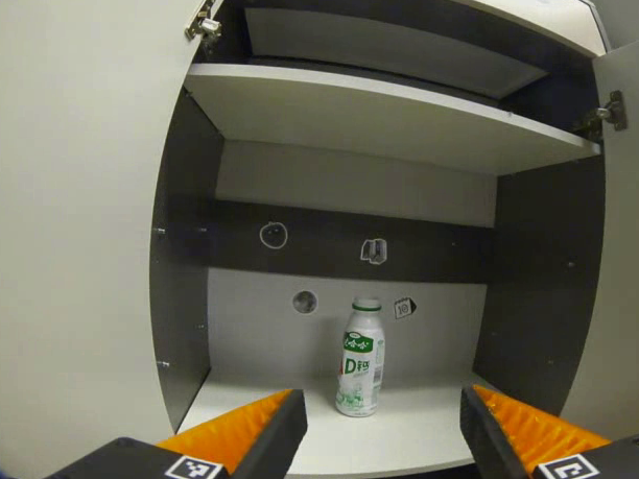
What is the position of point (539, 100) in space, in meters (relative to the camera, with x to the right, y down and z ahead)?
(0.350, -0.266, 0.418)

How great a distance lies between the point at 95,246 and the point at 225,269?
13.66 inches

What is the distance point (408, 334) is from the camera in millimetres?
550

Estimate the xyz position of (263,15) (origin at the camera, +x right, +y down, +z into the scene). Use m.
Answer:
(-0.098, -0.352, 0.366)

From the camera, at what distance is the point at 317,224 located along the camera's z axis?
531 mm

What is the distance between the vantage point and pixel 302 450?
330mm

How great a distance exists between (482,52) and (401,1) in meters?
0.175

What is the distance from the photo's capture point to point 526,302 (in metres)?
0.436

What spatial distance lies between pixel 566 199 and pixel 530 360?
0.280 m

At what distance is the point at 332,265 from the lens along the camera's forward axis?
0.534 meters

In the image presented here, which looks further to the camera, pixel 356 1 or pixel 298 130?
pixel 298 130

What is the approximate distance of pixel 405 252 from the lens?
540 mm

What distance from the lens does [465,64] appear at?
438 millimetres

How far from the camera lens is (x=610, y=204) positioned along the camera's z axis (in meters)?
0.273

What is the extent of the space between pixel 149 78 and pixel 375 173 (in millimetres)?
406

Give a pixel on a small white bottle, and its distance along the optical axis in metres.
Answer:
(360, 358), 0.404 metres

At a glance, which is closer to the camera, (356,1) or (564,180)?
(356,1)

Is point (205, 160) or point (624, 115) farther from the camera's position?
point (205, 160)
